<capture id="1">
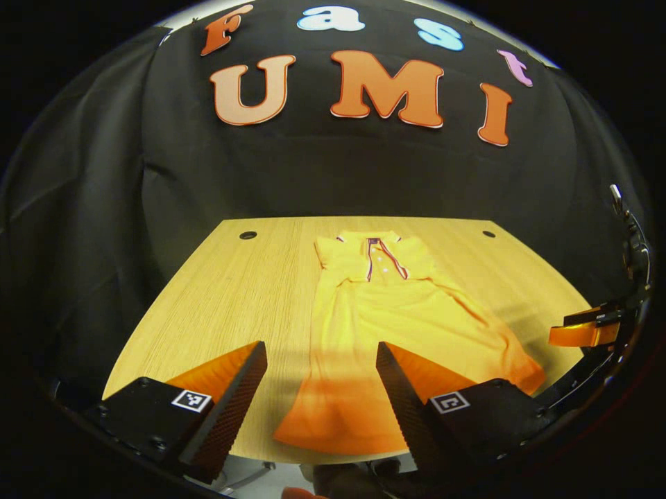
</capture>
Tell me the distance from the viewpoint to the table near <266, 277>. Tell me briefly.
It's 46.7 cm away.
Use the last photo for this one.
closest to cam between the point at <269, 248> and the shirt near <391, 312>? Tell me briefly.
The shirt near <391, 312> is nearer.
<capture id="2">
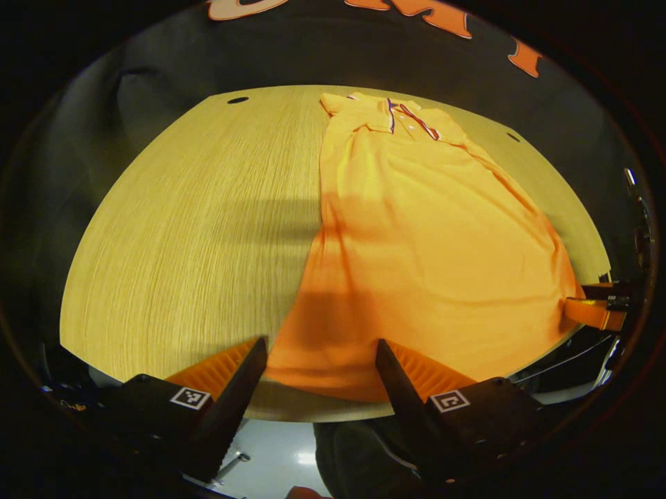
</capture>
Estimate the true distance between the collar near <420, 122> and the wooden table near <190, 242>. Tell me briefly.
roughly 44.1 cm
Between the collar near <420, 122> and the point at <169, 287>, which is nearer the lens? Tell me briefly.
I'd say the point at <169, 287>.
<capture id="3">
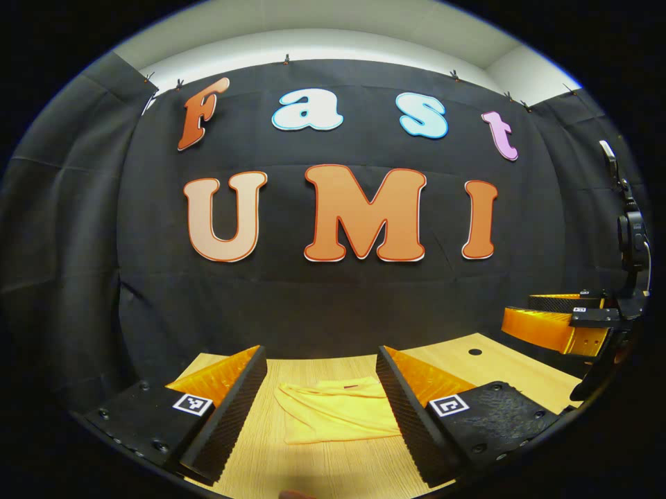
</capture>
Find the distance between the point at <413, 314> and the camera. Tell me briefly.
Somewhere near 71.8 cm.
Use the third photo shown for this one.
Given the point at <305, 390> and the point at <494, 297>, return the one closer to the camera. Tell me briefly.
Should be the point at <305, 390>.
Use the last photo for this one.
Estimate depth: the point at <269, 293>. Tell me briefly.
It's roughly 66.1 cm from the lens.
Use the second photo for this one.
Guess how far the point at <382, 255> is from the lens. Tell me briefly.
Somewhere near 18.8 cm.
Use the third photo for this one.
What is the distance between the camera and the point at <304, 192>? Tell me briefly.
63.9 cm or so.
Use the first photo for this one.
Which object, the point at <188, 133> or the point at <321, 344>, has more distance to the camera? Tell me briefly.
I'd go with the point at <188, 133>.
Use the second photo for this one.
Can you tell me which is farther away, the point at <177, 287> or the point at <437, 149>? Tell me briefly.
the point at <437, 149>
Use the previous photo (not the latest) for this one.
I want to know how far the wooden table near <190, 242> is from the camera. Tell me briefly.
It's about 18.3 cm away.
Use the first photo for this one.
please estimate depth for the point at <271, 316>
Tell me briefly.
That's 36.4 cm.
